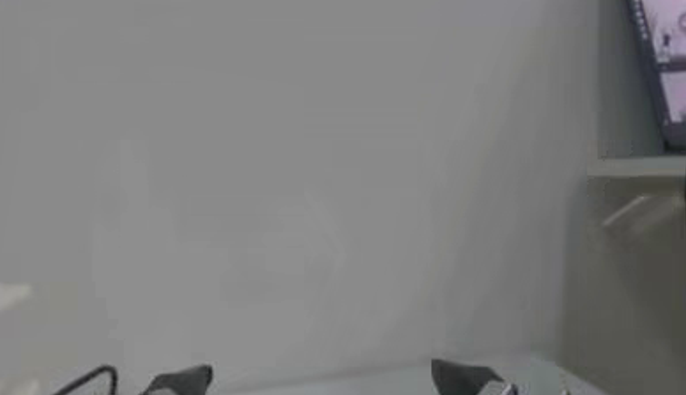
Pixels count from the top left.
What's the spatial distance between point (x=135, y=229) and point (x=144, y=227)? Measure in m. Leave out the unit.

0.009

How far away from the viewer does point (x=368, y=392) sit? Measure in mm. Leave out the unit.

604

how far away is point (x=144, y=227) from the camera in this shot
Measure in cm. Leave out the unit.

61.1

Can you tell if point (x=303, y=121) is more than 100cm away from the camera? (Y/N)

N

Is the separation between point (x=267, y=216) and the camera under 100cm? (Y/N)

Y

